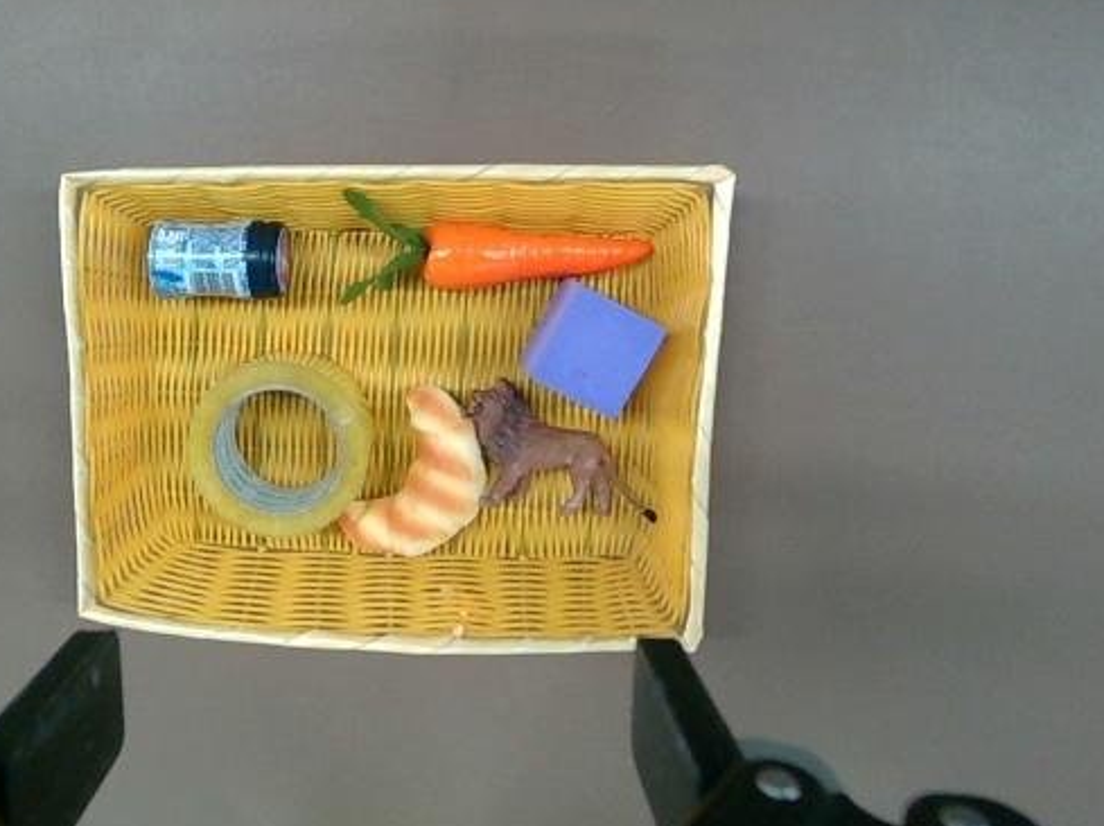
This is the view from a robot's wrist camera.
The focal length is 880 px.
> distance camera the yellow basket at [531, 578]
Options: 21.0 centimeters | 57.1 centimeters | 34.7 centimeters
57.1 centimeters
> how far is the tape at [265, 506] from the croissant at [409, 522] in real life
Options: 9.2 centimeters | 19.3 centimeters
9.2 centimeters
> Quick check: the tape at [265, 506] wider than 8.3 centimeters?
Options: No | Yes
Yes
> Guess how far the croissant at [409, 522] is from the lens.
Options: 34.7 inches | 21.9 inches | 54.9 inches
21.9 inches
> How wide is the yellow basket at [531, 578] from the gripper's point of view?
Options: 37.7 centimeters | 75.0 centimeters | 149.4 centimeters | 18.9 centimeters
37.7 centimeters
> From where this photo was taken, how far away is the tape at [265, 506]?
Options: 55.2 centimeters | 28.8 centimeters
55.2 centimeters
